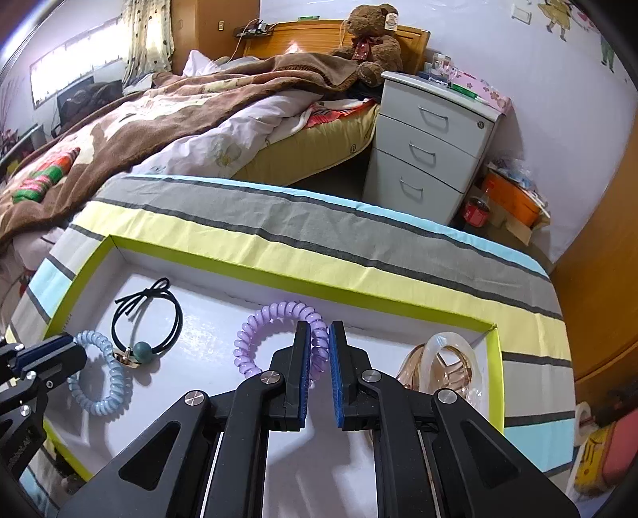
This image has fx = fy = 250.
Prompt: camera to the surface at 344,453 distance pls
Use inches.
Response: About 3.9 inches.

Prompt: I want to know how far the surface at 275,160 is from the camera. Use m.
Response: About 0.613 metres.

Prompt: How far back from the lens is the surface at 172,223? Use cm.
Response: About 19.2 centimetres.

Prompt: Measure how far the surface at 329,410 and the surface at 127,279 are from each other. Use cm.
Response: About 17.2 centimetres.

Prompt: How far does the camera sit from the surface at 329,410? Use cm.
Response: About 11.3 centimetres.

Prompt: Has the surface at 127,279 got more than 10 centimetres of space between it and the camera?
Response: Yes.

